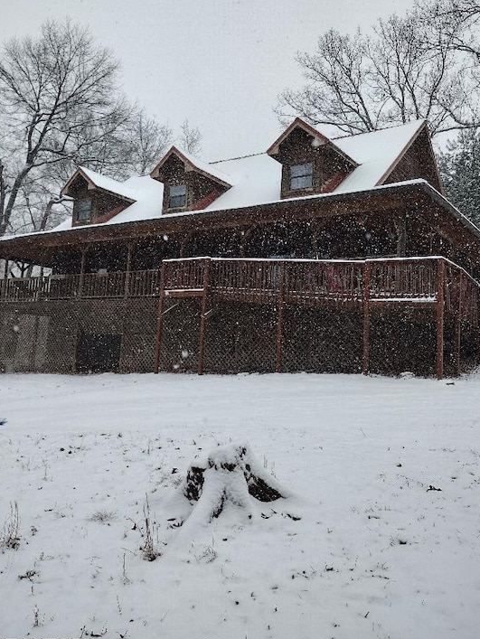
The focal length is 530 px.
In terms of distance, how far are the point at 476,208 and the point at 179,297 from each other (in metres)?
20.7

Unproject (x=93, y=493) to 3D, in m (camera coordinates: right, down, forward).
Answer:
(-1.68, 1.99, 6.16)

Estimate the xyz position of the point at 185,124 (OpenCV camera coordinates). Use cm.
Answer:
(-433, -1558, 4189)

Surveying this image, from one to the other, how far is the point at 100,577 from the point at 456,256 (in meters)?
18.4

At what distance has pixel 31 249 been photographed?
23586mm

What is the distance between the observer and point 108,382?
15.7m

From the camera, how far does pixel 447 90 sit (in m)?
27.5

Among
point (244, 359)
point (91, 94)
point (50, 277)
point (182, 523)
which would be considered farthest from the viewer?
point (91, 94)

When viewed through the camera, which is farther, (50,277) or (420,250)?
(50,277)

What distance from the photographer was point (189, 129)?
41.8 metres

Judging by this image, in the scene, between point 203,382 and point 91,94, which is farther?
point 91,94

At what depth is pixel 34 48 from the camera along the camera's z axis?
105 ft

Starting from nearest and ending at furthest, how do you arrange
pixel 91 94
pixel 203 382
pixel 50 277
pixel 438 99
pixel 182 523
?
pixel 182 523, pixel 203 382, pixel 50 277, pixel 438 99, pixel 91 94

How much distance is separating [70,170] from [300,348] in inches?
940

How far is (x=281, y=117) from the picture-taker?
32520mm

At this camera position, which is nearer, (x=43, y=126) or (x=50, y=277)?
(x=50, y=277)

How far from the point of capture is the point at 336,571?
4.36 metres

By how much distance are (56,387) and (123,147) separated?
22.8 m

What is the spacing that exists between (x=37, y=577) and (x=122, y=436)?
392 centimetres

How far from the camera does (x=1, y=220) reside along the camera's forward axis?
32.5 metres

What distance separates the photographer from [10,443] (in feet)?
27.9

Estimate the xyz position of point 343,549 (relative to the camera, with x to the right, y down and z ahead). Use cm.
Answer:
(89, 196, 469)

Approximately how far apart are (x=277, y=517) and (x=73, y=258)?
22.0 metres
